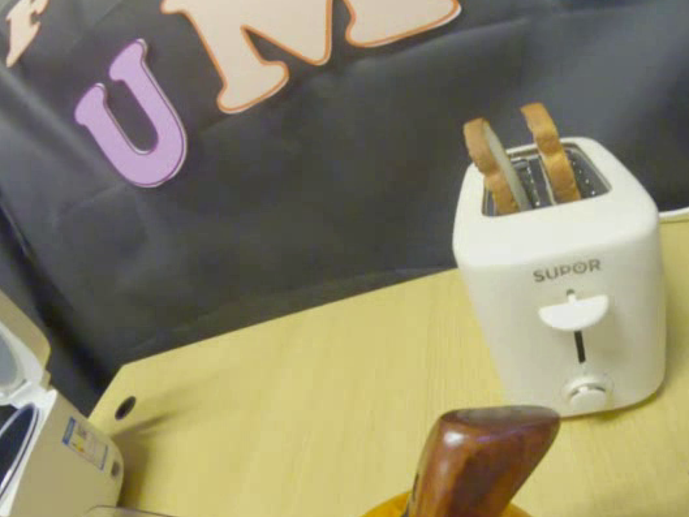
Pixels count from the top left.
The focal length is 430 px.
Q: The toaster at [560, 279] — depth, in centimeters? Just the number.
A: 19.5
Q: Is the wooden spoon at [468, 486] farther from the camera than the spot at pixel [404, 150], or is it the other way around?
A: spot at pixel [404, 150]
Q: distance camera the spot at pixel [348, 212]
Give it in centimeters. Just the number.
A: 63.2
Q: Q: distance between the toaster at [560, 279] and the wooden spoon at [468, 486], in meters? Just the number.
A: 0.156
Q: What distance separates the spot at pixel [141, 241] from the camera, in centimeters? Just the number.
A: 78.0
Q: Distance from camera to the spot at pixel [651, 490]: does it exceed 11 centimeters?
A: yes
